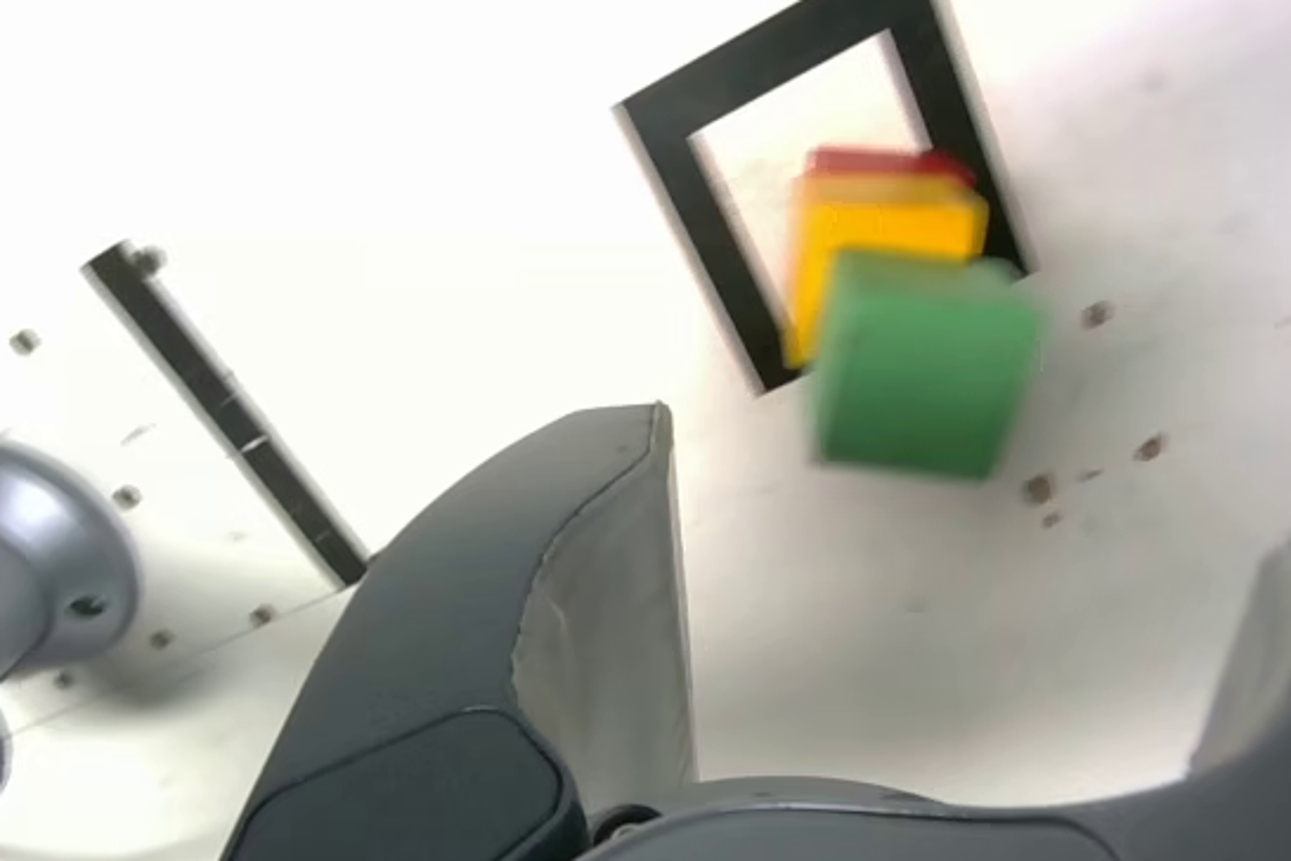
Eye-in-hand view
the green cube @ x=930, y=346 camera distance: 7.3 in
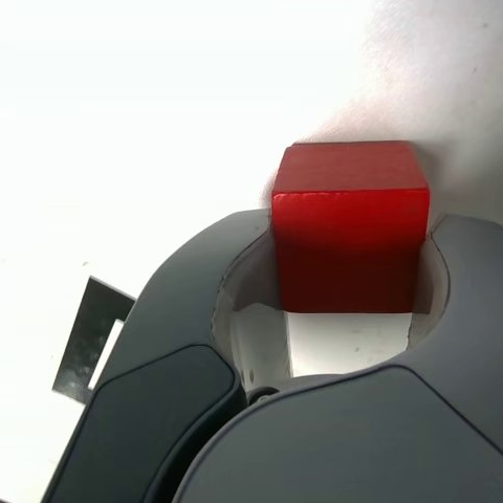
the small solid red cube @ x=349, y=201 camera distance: 4.0 in
